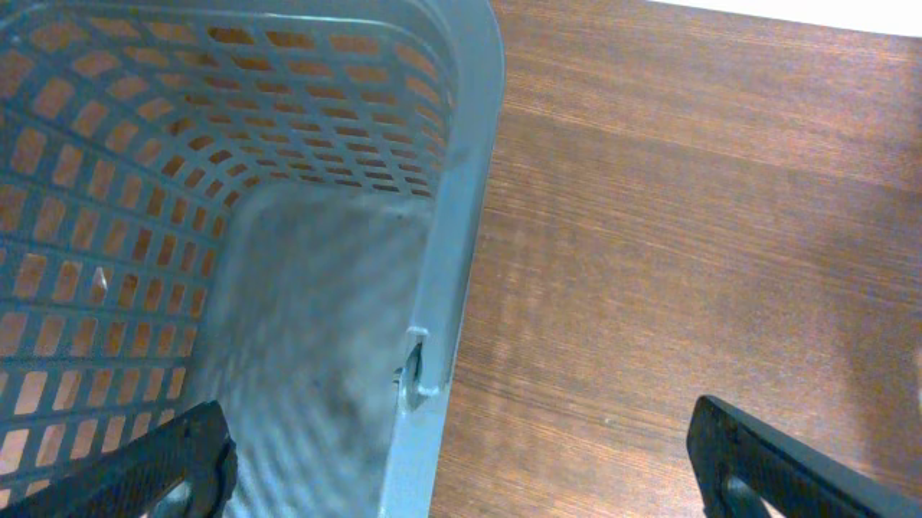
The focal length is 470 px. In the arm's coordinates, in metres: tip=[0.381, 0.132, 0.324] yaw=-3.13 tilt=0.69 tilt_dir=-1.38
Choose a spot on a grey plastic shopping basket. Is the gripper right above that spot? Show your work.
Grey plastic shopping basket: pixel (248, 138)
Where the gripper would land: (515, 380)
Gap right in the image ~ -0.194 m
Gap up in the image ~ 0.180 m
Image right, in the arm's axes = (cos(yaw), sin(yaw)) = (cos(-3.13), sin(-3.13)) = (-1.000, -0.012)
Image up, in the arm's axes = (-sin(yaw), cos(yaw)) = (0.012, -1.000)
Move = gap right * image right + gap up * image up = -0.194 * (-1.000, -0.012) + 0.180 * (0.012, -1.000) = (0.196, -0.178) m
New position = tip + move = (0.381, 0.132) + (0.196, -0.178) = (0.577, -0.046) m
Distance to move = sqrt(0.196**2 + (-0.178)**2) = 0.265 m
Lined up (within 0.02 m)? 0.265 >= 0.02, so no
